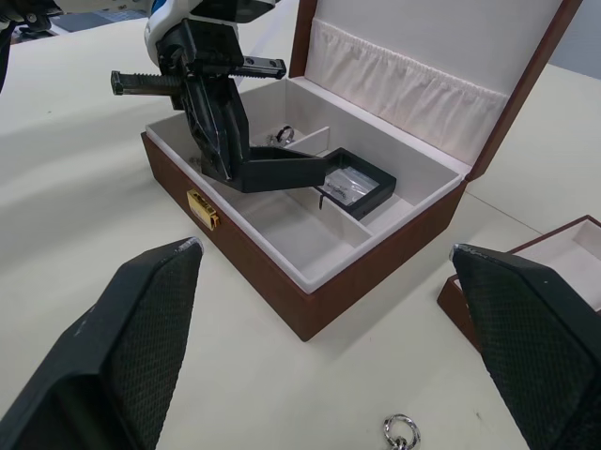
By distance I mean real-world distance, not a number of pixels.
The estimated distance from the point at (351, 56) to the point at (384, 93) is 0.051 m.
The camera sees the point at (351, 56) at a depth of 0.347 m.
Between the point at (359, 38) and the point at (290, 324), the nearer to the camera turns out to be the point at (290, 324).
